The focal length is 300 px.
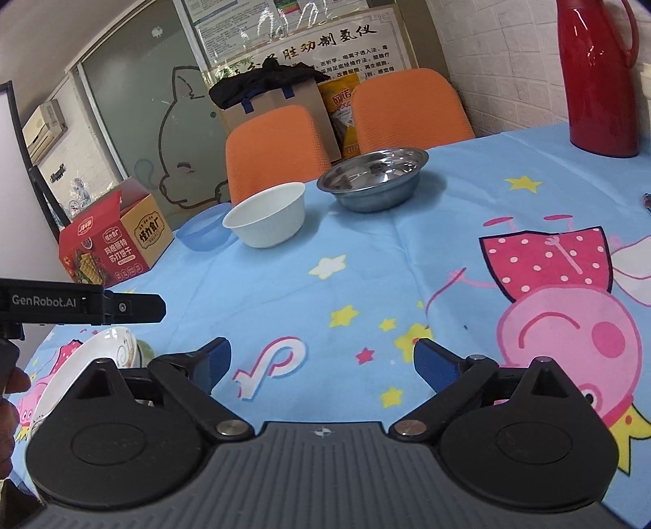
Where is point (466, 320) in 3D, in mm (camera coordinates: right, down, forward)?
(89, 34, 175)

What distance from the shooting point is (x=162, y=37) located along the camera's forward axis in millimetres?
1034

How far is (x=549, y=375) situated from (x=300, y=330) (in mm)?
182

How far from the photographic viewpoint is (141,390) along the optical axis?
7.3 centimetres

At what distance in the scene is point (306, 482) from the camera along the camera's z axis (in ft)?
0.135

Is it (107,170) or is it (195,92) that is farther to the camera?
(107,170)

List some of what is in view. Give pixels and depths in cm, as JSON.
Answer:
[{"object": "plate", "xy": [87, 354], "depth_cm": 24.1}]

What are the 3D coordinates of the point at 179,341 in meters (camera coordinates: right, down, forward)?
(-0.142, 0.073, 0.267)

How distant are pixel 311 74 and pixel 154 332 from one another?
3.567 ft

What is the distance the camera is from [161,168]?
1467mm

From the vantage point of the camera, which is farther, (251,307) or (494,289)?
(251,307)

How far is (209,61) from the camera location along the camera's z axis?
1.111 m

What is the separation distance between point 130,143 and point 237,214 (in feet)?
5.060

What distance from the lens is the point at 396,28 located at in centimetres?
98.3

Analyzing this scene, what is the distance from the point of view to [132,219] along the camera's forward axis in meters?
0.443

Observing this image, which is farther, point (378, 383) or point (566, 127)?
point (566, 127)

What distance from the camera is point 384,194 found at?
0.318 meters

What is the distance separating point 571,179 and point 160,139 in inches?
68.05
